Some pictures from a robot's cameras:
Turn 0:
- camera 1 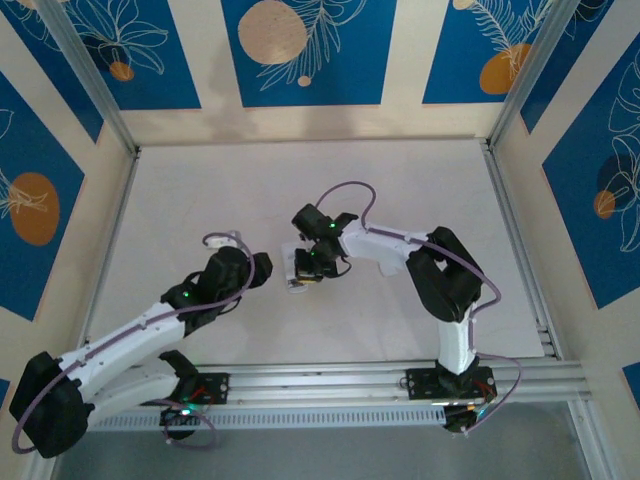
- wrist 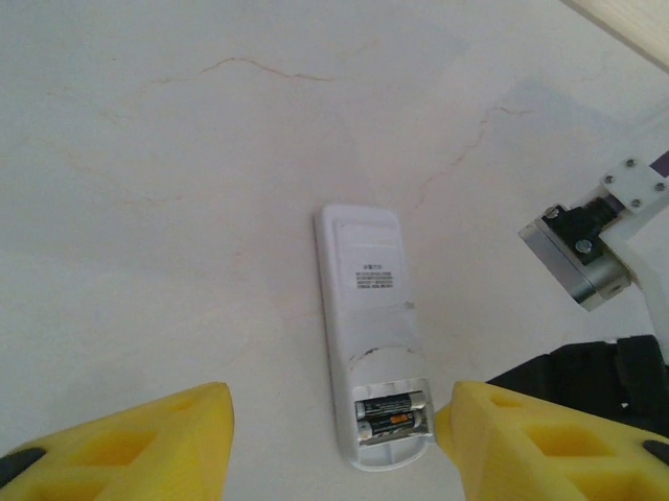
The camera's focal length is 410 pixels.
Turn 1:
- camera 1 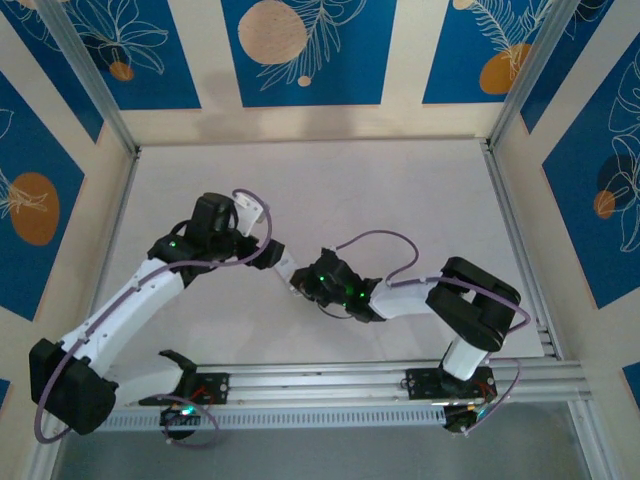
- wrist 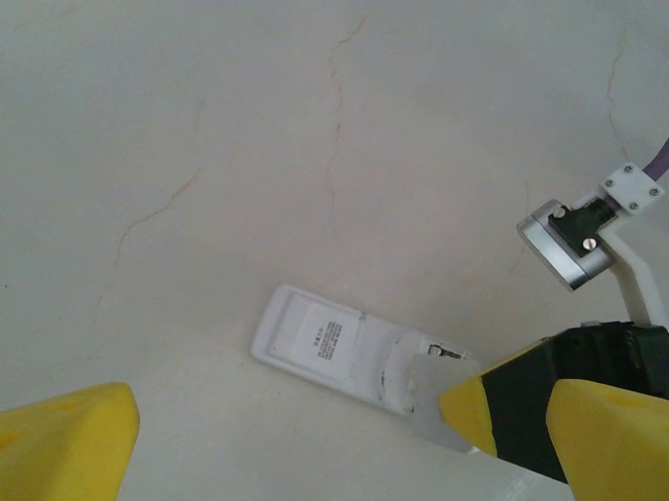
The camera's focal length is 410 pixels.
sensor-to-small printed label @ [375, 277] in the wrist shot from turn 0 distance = 23.9 cm
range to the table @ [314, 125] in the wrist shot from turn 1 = 34.3 cm
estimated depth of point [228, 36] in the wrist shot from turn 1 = 36.9 cm
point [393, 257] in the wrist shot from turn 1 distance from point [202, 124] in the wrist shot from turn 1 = 18.8 cm
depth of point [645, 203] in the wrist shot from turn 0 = 15.8 cm
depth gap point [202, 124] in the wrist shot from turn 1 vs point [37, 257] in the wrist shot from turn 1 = 4.9 cm
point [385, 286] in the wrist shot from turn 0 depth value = 24.0 cm
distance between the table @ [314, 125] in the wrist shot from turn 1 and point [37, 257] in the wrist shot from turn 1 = 22.8 cm
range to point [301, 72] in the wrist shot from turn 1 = 36.2 cm
